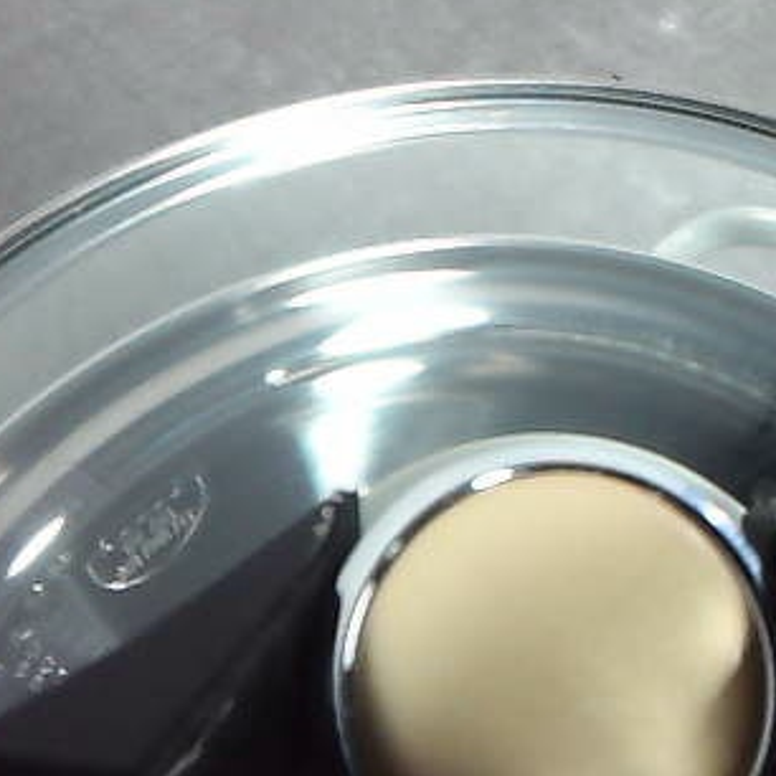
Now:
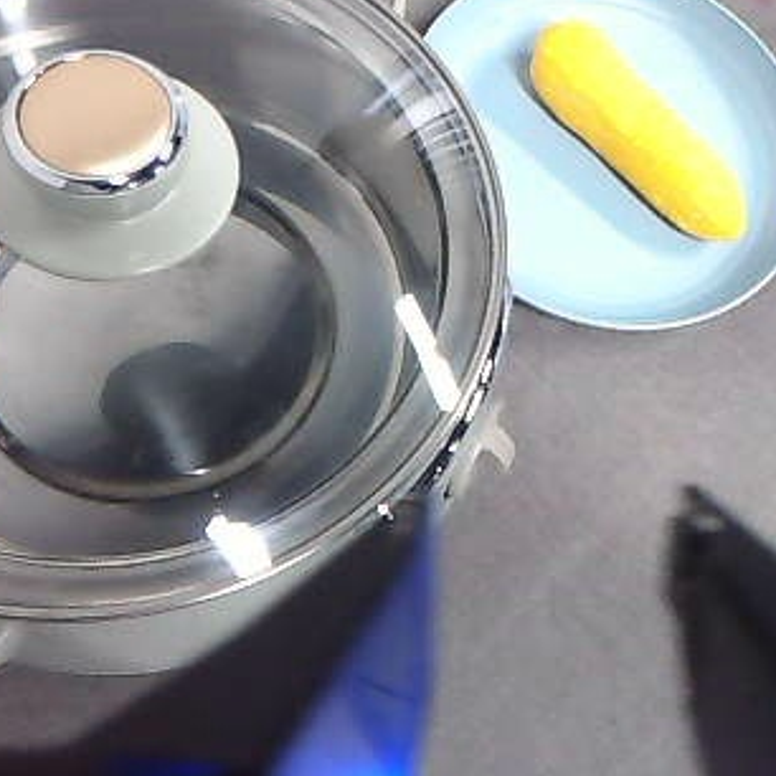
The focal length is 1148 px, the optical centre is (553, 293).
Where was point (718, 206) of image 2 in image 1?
out of view
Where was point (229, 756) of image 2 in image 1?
on the gripper
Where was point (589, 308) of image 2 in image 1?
out of view
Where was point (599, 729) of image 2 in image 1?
out of view
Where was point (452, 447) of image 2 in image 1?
out of view
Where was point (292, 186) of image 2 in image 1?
hidden
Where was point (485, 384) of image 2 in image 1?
out of view
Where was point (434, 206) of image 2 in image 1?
out of view
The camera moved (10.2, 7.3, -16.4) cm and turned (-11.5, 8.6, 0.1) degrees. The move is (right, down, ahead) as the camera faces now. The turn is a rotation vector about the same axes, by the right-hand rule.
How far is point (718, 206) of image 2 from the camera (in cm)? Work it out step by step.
Same point in image 1: out of view, so can't triangulate
Depth ≈ 53.8 cm
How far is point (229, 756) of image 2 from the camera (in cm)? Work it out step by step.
Same point in image 1: it moves with the camera, so can't triangulate
Depth ≈ 7.6 cm
